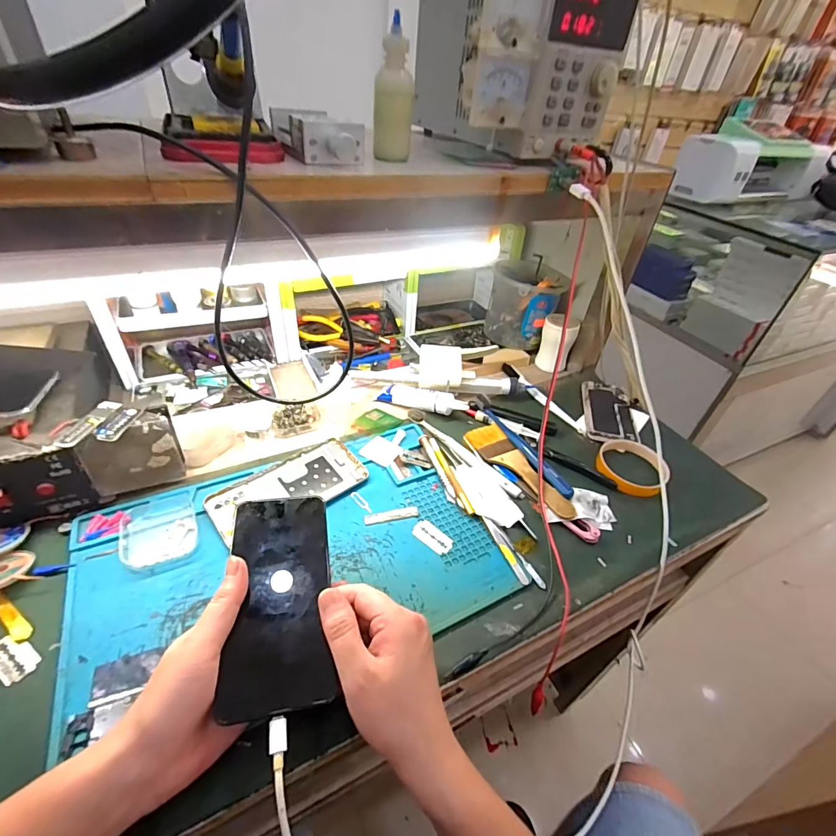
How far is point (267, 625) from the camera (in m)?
0.31
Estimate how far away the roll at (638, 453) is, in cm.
52.2
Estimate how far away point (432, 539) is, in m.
0.43
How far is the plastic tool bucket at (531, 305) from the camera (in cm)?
71.7
